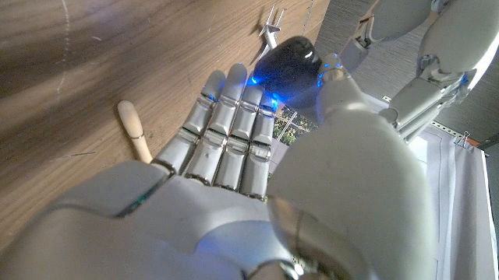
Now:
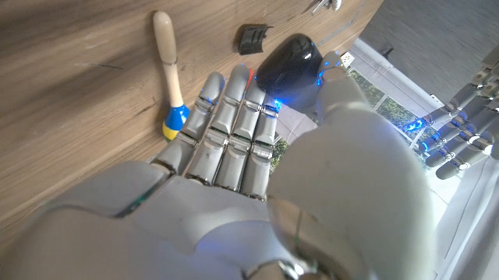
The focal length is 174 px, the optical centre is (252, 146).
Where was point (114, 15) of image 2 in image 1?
[83, 114]
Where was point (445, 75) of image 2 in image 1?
[388, 78]
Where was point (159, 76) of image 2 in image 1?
[130, 148]
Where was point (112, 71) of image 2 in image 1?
[85, 156]
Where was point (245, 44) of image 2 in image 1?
hidden
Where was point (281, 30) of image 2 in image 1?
hidden
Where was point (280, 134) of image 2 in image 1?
hidden
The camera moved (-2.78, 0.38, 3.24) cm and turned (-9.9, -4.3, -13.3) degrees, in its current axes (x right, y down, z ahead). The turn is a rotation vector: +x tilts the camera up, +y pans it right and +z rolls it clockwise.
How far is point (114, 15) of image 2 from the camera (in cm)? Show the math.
Match in image 1: (83, 114)
Lens distortion: small, but non-square pixels can throw off triangulation
Depth: about 14.6 cm
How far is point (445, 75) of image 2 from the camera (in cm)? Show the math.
Match in image 1: (388, 78)
Lens distortion: small, but non-square pixels can throw off triangulation
Depth: about 150.9 cm
